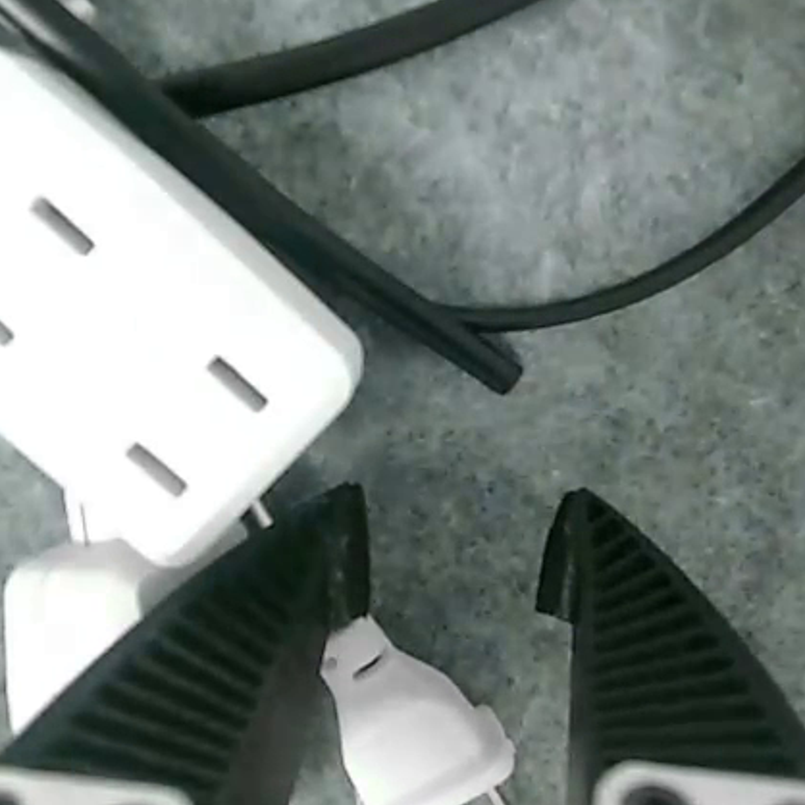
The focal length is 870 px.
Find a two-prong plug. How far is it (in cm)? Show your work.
Pixel: (405, 742)
Opposite edges: (342, 750), (493, 714)
Apparent size = sqrt((493 - 342)^2 + (750 - 714)^2) = 155 px
Real size: about 2.2 cm
Depth = focal length * real size / apparent size = 870 * 2.2 / 155 = 12.3 cm
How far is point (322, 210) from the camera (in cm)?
12.4
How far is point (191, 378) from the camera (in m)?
0.089
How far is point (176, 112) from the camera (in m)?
0.100
